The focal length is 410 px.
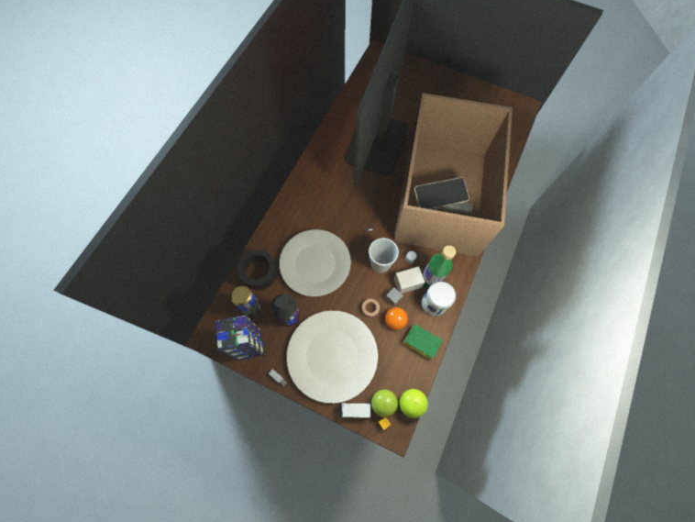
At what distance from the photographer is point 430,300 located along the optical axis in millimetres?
1086

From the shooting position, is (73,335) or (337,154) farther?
(73,335)

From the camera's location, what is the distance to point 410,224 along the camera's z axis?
1.133 metres

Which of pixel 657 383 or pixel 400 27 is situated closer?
pixel 400 27

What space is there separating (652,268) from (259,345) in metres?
0.902

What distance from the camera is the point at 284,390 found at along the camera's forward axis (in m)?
1.105

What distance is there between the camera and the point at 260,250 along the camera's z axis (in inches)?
47.01

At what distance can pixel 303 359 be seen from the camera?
112.8 cm

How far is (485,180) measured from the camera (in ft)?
4.242

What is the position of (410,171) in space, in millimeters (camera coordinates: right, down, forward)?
(167, -240, 1094)

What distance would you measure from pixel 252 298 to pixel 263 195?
565mm

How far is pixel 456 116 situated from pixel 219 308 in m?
0.904

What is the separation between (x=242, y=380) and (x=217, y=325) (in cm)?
85.4

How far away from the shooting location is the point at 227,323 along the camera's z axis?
3.153ft

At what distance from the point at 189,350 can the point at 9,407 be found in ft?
2.418

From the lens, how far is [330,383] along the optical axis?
110.8cm

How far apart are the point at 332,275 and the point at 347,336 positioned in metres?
0.185

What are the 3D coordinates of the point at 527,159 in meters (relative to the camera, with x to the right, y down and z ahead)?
(0.936, -0.528, 2.125)

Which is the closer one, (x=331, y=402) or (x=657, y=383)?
(x=331, y=402)

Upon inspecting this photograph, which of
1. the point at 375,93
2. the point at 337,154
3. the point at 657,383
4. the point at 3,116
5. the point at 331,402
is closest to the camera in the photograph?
the point at 375,93

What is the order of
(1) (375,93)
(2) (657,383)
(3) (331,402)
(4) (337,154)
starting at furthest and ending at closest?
(2) (657,383) > (4) (337,154) > (3) (331,402) > (1) (375,93)

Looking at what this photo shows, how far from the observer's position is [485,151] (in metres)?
1.358

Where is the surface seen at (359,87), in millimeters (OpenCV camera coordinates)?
(44, -620, 1469)
